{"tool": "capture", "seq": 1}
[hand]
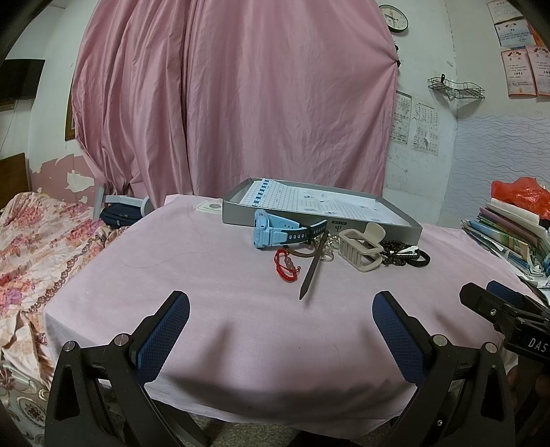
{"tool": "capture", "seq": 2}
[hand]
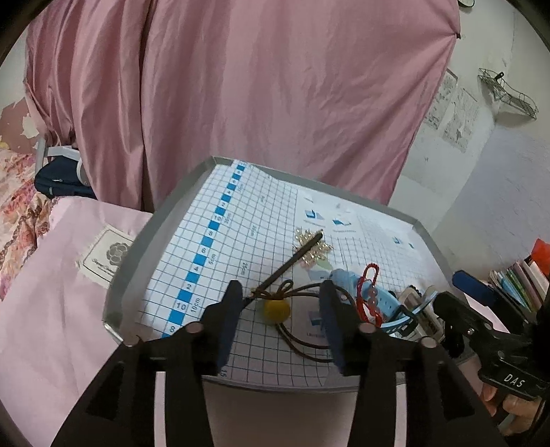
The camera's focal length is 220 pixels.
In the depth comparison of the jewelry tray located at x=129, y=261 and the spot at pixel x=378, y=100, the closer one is the jewelry tray located at x=129, y=261.
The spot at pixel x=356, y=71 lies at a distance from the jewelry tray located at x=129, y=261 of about sixty-seven centimetres.
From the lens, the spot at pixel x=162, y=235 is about seventeen centimetres away.
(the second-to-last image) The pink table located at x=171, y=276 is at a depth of twenty centimetres.
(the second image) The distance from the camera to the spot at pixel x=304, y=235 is twenty-four centimetres.
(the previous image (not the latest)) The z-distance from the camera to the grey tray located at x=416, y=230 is thirty-one centimetres.
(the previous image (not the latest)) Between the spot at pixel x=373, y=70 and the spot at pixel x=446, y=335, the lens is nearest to the spot at pixel x=446, y=335.
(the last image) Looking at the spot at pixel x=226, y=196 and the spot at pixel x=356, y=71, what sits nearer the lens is the spot at pixel x=226, y=196.
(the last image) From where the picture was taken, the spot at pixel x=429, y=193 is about eighty-two centimetres away.
